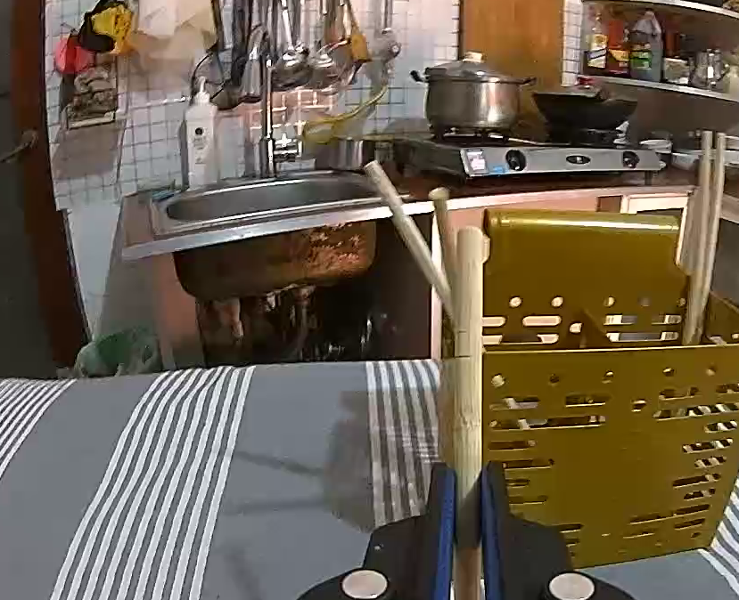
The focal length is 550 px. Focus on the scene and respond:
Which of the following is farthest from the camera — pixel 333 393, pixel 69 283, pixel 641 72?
pixel 641 72

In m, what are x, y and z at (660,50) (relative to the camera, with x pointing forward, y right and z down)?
(1.668, 1.018, -0.951)

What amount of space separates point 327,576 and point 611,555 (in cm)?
14.5

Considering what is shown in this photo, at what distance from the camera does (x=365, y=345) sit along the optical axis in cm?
148.8

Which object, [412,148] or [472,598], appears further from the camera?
[412,148]

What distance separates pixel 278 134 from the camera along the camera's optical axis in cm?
143.3

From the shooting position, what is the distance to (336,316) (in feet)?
4.926

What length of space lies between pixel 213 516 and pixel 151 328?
1267mm

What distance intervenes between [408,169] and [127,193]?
75.9cm

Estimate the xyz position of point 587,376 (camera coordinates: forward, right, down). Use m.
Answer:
(0.202, 0.085, 0.029)

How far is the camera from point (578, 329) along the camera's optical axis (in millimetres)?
276

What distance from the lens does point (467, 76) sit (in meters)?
1.255

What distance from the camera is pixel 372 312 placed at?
4.763ft

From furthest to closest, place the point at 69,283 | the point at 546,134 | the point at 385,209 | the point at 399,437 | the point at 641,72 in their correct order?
1. the point at 641,72
2. the point at 546,134
3. the point at 69,283
4. the point at 385,209
5. the point at 399,437

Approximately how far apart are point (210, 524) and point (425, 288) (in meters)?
0.939

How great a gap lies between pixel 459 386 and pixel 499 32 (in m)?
1.794

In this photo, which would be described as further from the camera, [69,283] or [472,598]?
[69,283]

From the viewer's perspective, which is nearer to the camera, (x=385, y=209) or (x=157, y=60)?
(x=385, y=209)

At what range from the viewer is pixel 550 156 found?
127.4 centimetres

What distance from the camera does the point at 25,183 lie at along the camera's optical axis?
48.87 inches

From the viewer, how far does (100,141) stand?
4.230 feet

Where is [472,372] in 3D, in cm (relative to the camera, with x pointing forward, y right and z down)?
(12.6, 2.4, 1.7)

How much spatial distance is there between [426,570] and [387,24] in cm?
161.9
